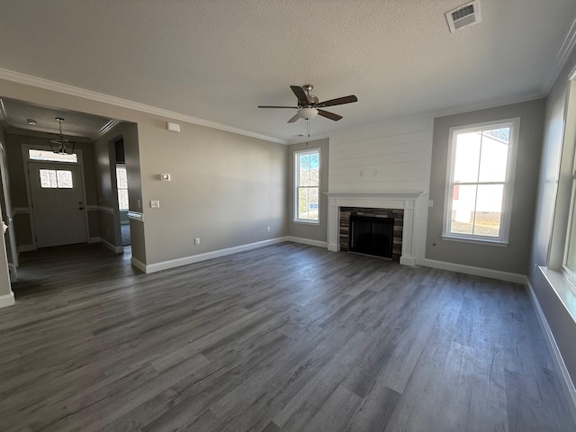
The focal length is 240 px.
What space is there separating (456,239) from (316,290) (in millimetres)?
2725

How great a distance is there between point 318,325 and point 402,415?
109cm

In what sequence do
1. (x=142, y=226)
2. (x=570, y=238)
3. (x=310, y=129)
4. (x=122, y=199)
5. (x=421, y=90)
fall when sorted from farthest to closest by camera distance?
(x=122, y=199), (x=310, y=129), (x=142, y=226), (x=421, y=90), (x=570, y=238)

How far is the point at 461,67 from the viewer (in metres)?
2.64

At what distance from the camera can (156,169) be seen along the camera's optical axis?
160 inches

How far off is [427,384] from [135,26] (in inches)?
145

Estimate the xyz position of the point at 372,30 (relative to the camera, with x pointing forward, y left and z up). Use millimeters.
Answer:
(2033, -727, 1606)

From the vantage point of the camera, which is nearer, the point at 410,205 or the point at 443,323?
the point at 443,323

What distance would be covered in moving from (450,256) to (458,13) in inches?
144

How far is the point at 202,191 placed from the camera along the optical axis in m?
4.74

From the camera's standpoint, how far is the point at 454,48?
2.29 m

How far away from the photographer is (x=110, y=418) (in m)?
1.46

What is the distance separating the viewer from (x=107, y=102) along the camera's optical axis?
137 inches

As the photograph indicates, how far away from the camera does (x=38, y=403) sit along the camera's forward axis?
1565 mm

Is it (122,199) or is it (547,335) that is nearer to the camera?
(547,335)

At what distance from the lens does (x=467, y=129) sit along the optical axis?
3.93m

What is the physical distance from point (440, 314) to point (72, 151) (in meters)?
8.35

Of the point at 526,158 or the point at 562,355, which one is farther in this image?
the point at 526,158

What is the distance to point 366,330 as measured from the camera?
2.40m

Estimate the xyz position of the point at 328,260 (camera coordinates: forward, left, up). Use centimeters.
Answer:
(485, -83, -92)

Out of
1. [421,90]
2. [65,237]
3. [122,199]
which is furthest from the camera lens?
[122,199]

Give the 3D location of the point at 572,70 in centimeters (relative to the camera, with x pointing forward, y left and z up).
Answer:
(215, -260, 133)

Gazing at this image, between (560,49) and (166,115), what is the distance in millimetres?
5110
